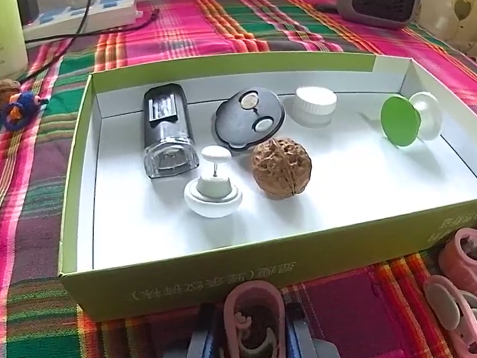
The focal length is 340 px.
With the camera unmoved, the horizontal direction the green box at <140, 232> must move in to be centred is right.
If the robot picked up the walnut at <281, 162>, it would carry it to the green box at <140, 232> by moving it to the left in the frame.
Vertical direction of the walnut from the green box at <140, 232> in the frame: up
